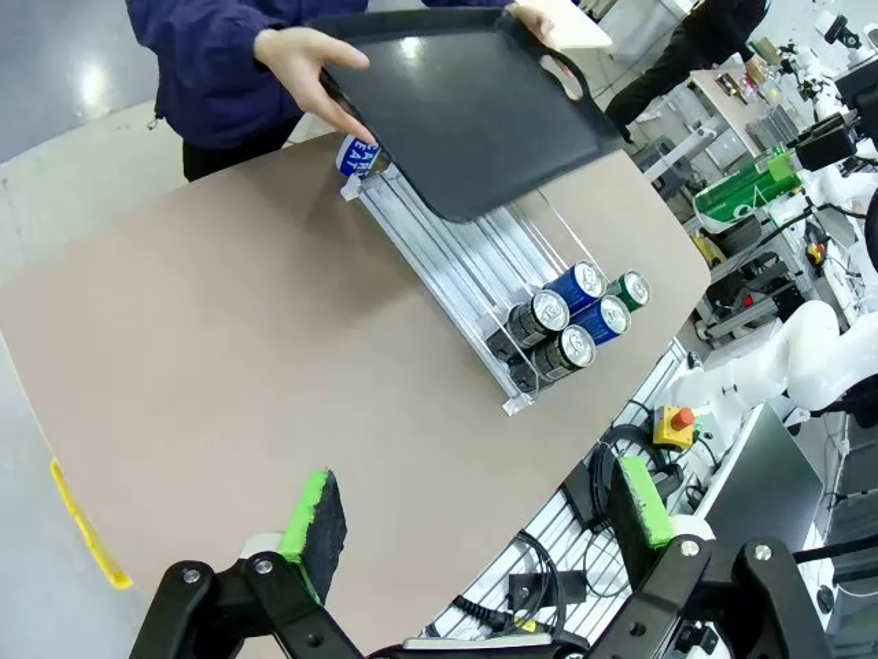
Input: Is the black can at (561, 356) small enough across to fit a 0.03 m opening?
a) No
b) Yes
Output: a
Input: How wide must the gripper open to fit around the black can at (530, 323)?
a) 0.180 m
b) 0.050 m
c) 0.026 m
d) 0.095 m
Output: b
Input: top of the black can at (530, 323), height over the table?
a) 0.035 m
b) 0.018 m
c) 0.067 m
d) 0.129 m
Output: d
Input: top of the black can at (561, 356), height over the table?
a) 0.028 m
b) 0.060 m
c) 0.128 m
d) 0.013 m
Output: c
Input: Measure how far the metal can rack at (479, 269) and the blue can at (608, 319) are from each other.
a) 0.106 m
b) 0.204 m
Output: b
